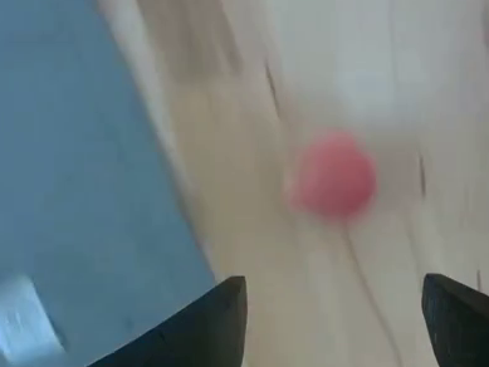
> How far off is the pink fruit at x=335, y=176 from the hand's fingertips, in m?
Around 0.058 metres.
